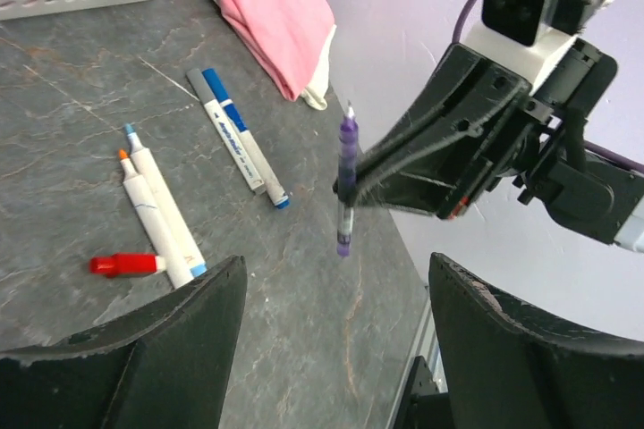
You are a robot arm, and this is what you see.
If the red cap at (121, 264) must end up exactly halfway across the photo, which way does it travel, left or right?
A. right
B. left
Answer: A
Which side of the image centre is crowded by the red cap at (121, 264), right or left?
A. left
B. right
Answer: A
